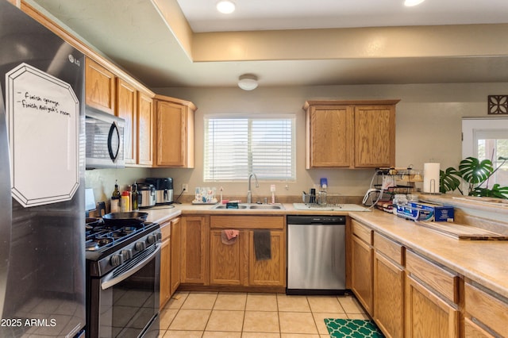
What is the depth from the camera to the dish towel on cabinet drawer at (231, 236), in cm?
249.4
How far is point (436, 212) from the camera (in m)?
1.95
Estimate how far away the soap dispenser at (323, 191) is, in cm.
299.5
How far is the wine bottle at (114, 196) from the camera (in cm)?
222.1
